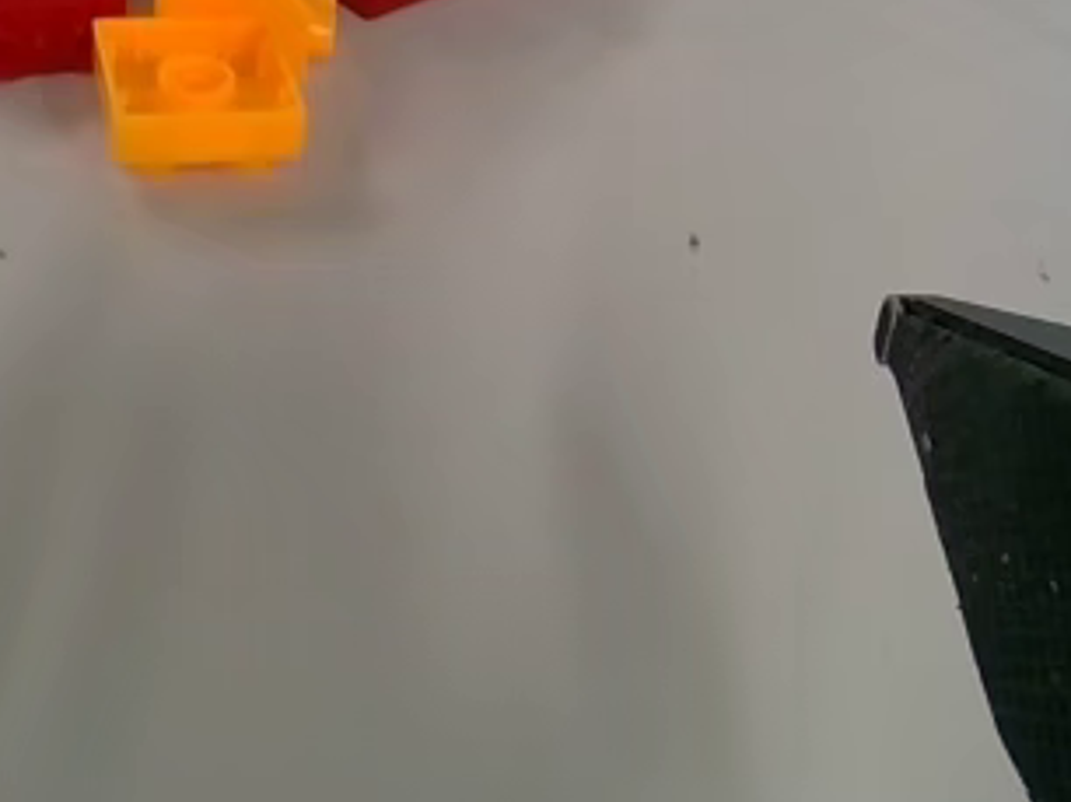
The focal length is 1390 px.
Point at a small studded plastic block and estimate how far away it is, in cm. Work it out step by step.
Pixel: (204, 96)
Edge pixels: (103, 94), (299, 94)
Span in pixels = 299 − 103 = 196 px
Physical span ≈ 3.2 cm
Distance from the camera = focal length × physical span ÷ span in pixels = 1390 × 3.2 ÷ 196 = 22.7 cm
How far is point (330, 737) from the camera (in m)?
0.152
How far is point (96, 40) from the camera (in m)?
0.230
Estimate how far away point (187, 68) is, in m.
0.230
